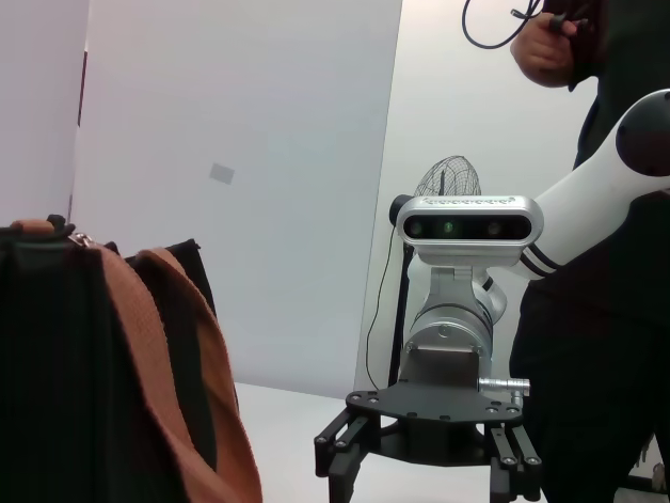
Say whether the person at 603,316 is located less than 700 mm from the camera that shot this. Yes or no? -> No.
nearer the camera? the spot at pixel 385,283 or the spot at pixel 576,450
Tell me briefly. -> The spot at pixel 576,450 is nearer the lens.
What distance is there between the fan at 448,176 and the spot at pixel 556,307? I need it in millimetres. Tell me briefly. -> ~1664 mm
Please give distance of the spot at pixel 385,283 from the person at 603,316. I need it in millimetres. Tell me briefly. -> 1864 mm or so.
